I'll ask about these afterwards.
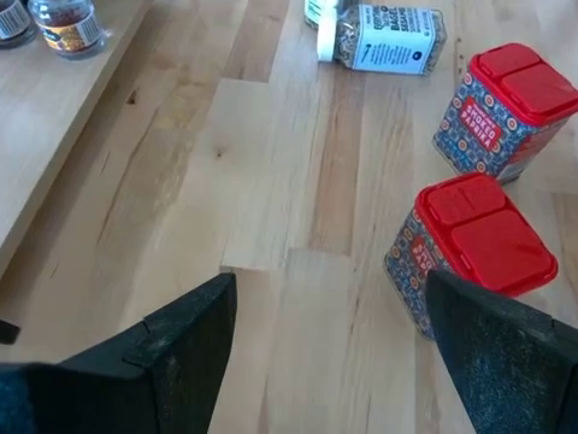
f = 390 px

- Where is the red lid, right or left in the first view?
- right
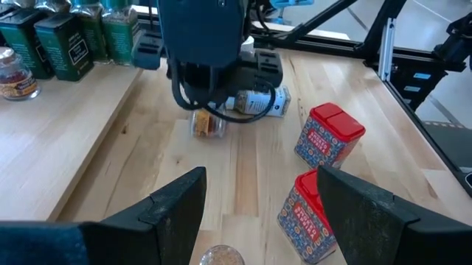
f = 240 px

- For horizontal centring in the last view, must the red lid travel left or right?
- left
